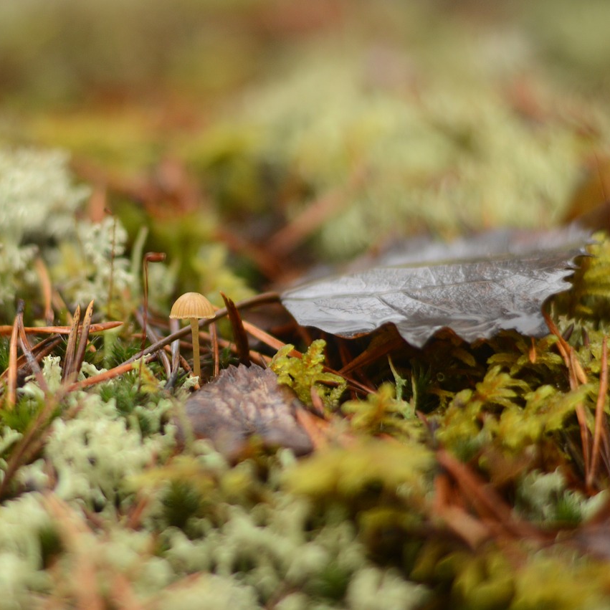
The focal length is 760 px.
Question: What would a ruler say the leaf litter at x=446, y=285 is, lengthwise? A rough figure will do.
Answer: 5 cm

